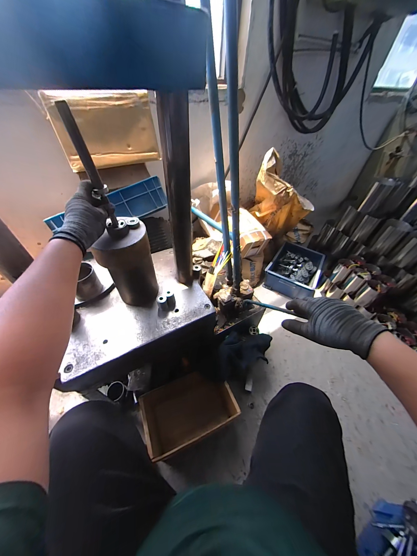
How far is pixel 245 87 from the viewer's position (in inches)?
36.33

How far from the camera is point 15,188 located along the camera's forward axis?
748 millimetres

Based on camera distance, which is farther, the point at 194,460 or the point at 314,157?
the point at 314,157

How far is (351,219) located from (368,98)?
2.997ft

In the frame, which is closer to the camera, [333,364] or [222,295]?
[222,295]

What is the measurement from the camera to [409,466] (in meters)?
0.69

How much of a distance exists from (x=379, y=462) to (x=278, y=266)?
3.159 ft

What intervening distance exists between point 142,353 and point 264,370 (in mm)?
563

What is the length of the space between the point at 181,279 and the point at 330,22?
50.89 inches

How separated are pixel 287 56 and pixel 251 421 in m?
1.62

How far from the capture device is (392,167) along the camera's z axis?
63.21 inches

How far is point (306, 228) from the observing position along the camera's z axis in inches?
54.94

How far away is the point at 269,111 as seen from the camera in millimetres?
1028

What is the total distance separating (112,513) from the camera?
0.37 meters

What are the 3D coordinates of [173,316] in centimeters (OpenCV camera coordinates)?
(-11.3, 12.4, 62.3)

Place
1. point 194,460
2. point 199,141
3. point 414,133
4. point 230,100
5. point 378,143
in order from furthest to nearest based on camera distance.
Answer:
point 378,143 → point 414,133 → point 199,141 → point 194,460 → point 230,100

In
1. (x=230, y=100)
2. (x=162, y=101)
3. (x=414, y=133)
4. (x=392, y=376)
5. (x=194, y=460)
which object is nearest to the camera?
(x=392, y=376)

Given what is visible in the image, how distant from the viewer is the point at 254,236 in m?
1.10

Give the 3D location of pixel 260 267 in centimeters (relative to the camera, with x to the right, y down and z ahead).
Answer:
(32.9, -6.7, 122.8)

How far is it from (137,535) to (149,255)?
0.61 meters

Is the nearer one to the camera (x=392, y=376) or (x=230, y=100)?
(x=392, y=376)

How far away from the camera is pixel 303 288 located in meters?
1.13

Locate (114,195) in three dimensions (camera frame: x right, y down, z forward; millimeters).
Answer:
(-341, -298, 700)
